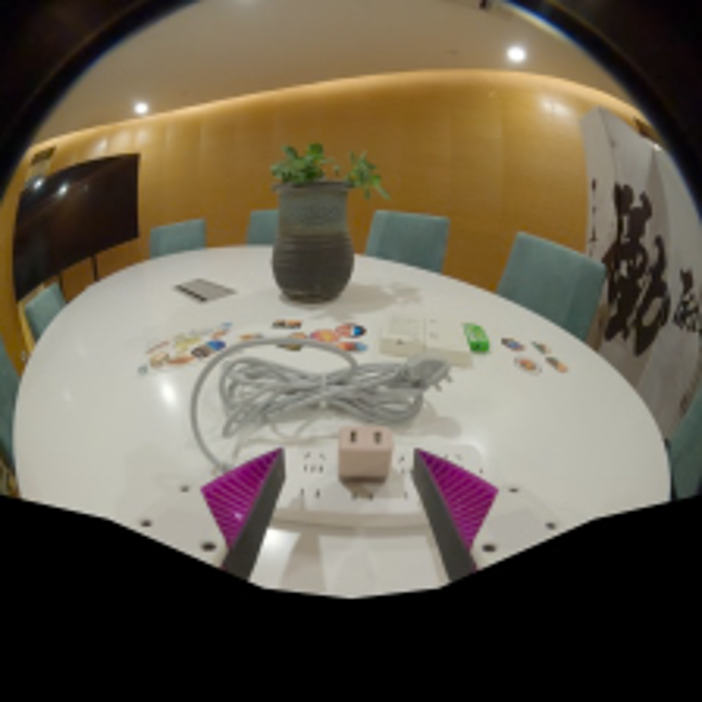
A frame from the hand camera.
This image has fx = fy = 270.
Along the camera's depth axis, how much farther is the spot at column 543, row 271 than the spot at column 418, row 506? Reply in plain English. Behind the spot at column 418, row 506, at a greater camera distance, sits the spot at column 543, row 271, by 71.0 cm.
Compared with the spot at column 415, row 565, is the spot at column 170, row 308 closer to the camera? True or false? false
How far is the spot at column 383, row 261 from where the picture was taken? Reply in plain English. In camera coordinates, the spot at column 383, row 261 has a depth of 110.2 cm.
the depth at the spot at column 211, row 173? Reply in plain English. Relative to the camera, the spot at column 211, row 173 sits at a depth of 240.3 cm.
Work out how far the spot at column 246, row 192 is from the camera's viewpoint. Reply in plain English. The spot at column 246, row 192 lies at roughly 265.3 cm from the camera.
